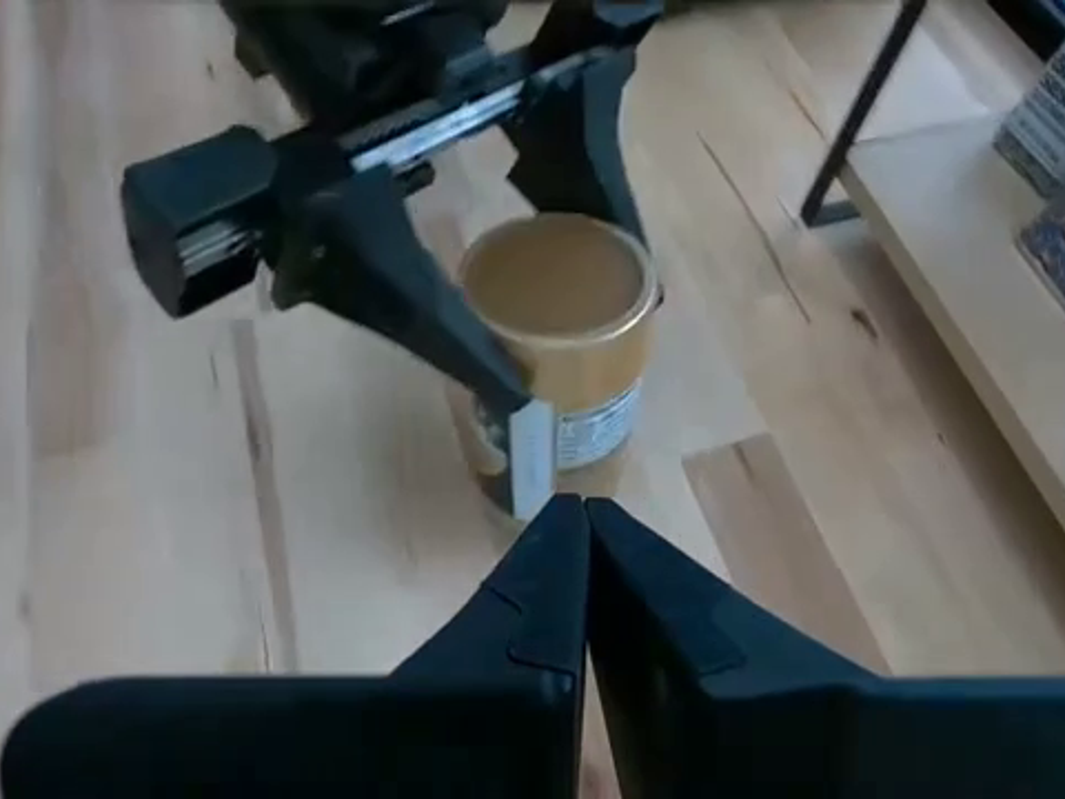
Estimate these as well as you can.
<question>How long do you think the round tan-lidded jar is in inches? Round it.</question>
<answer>3 inches</answer>
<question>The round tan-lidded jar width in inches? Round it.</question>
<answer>2 inches</answer>
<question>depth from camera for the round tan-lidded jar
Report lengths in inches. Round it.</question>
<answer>8 inches</answer>
